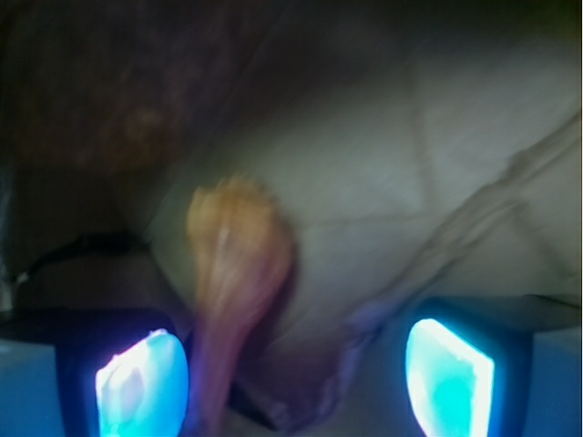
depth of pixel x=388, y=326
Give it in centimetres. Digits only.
8.7
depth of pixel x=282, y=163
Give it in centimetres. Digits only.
9.5
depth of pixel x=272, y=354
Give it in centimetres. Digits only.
9.3
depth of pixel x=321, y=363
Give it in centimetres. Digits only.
9.1
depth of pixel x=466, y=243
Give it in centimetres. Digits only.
7.9
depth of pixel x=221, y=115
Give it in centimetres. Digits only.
10.2
